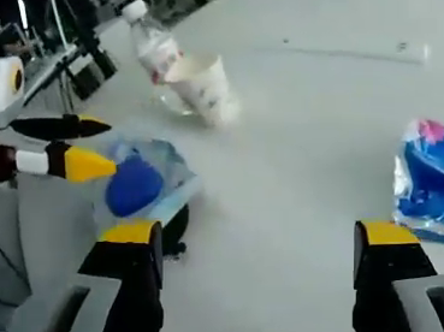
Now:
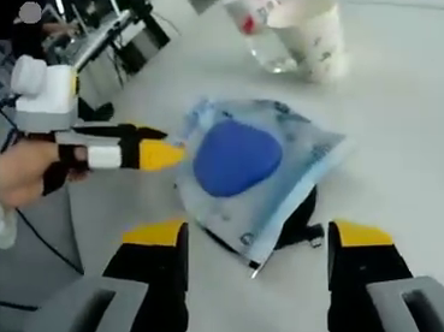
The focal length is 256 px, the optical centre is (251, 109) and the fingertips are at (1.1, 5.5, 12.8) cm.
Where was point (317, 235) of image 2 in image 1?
[179, 250]
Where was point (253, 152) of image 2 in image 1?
[140, 182]
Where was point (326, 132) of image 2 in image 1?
[189, 172]
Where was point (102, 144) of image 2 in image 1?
[30, 149]
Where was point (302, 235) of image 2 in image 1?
[171, 250]
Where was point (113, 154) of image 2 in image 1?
[40, 160]
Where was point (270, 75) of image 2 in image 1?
[177, 116]
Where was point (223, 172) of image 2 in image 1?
[123, 197]
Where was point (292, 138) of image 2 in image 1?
[169, 175]
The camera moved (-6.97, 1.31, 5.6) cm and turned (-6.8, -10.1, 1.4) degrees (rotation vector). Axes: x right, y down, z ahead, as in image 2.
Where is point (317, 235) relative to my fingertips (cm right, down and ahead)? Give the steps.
Match in image 1: (179, 250)
Lens distortion: too large to triangulate
Depth by eye ≈ 15.9 cm
Right of the camera ≈ 4.6 cm
Down from the camera ≈ 8.8 cm
Offset = (right, down, depth) - fingertips = (4.6, 8.8, 15.9) - (1.1, 5.5, 12.8) = (3.5, 3.3, 3.1) cm
Between the fingers? no
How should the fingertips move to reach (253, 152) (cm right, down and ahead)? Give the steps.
Match in image 1: (140, 182)
Lens distortion: too large to triangulate
Depth by eye ≈ 20.8 cm
Right of the camera = (x - centre x) × depth / focal length = (253 - 251) × 20.8 / 256 = 0.2 cm
Down from the camera = (y - centre y) × depth / focal length = (152 - 109) × 20.8 / 256 = 3.5 cm
Offset = (right, down, depth) - fingertips = (0.2, 3.5, 20.8) - (1.1, 5.5, 12.8) = (-0.9, -2.0, 8.0) cm
Between the fingers? no
